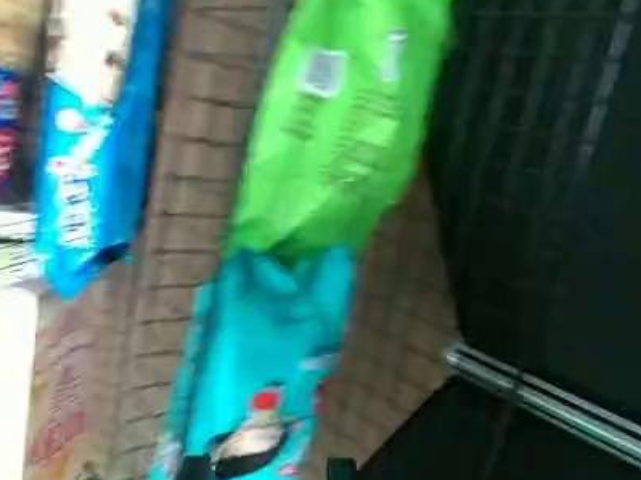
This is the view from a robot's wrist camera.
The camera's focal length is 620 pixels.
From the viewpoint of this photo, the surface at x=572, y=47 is 0.606 m away.
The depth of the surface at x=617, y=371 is 0.803 m.
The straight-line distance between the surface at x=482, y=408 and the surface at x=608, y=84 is 0.537 m.
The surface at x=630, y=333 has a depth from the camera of 0.751 m.
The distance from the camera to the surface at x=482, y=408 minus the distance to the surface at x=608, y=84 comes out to 0.348 m.
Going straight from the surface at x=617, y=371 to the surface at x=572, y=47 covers 0.430 m.
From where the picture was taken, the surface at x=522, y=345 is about 0.916 m away.
